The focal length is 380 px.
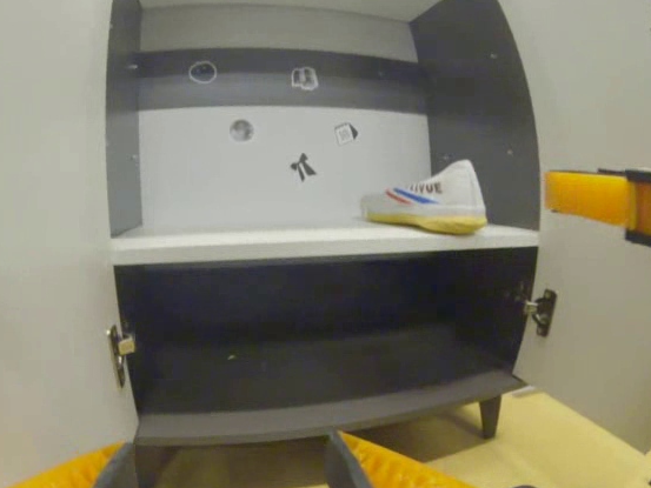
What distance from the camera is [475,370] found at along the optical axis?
1.447 feet

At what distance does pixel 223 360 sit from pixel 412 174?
0.49m

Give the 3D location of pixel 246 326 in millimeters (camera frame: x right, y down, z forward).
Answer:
(-121, 148, 570)

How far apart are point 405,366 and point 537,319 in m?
0.18

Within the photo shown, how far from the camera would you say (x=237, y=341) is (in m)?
0.53

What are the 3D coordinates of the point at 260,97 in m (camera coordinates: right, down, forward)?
(-0.093, -0.275, 0.570)

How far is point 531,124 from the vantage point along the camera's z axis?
1.375 ft

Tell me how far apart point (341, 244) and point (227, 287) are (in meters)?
0.28

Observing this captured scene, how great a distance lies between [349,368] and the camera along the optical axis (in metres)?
0.45

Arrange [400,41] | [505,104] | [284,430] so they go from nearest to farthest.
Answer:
1. [284,430]
2. [505,104]
3. [400,41]

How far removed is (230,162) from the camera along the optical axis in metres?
0.57

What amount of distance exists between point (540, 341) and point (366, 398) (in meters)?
0.23

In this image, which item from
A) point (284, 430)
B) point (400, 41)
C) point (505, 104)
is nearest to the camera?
point (284, 430)

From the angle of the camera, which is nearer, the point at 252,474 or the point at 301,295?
the point at 252,474

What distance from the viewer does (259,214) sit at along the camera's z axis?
1.960ft

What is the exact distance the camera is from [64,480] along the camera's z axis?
0.255ft

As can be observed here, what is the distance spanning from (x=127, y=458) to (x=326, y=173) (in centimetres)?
57.2

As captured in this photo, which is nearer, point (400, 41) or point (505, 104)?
point (505, 104)

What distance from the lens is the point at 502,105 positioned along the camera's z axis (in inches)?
18.72

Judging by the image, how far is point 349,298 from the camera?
2.055ft

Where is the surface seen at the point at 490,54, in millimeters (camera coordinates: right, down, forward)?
(275, -323, 473)

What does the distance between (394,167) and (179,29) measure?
46.4 cm
